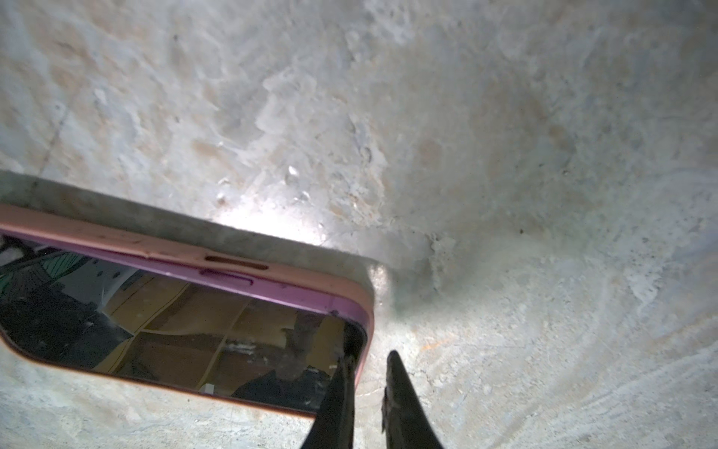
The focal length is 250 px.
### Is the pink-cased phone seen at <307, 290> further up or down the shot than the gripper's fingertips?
up

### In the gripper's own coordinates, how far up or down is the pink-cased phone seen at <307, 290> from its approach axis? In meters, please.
up: 0.028 meters

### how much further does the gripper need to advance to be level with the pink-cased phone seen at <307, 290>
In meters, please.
approx. 0.006 meters

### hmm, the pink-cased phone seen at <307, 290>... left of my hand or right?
left

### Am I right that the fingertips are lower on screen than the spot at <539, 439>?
no

